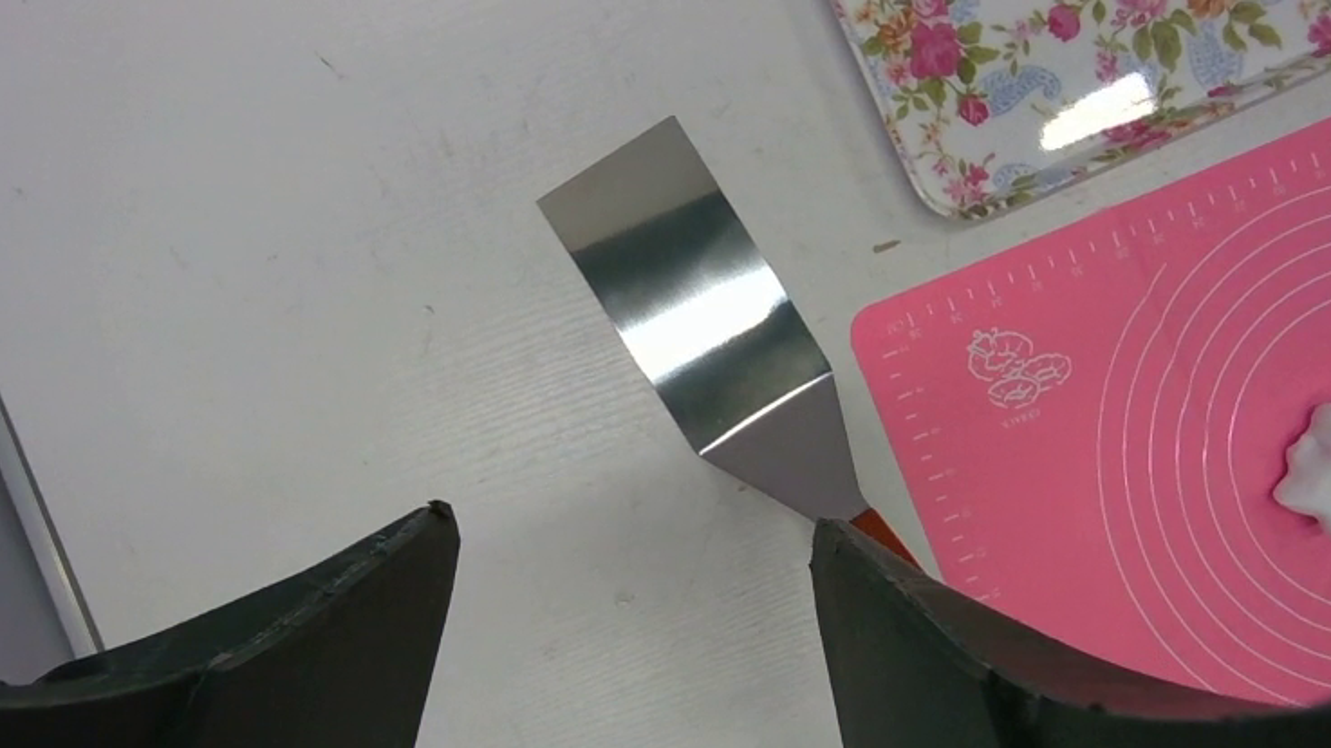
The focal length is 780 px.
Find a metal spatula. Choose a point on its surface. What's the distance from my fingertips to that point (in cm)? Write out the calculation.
Where the fingertips would meet: pixel (629, 532), depth ≈ 14.9 cm
Metal spatula: pixel (642, 217), depth ≈ 34.1 cm
Ahead = object depth − fingertip depth = 34.1 − 14.9 = 19.2 cm
Right of the fingertips ≈ -0.1 cm
Down from the fingertips ≈ -11.5 cm
Total distance = √(ahead² + right² + down²) = √(19.2² + (-0.1)² + (-11.5)²) = 22.4 cm
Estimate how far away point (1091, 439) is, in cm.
34.3
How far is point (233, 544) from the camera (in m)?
0.346
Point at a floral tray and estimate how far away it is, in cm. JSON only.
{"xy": [1030, 89], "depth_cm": 33.6}
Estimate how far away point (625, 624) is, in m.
0.347
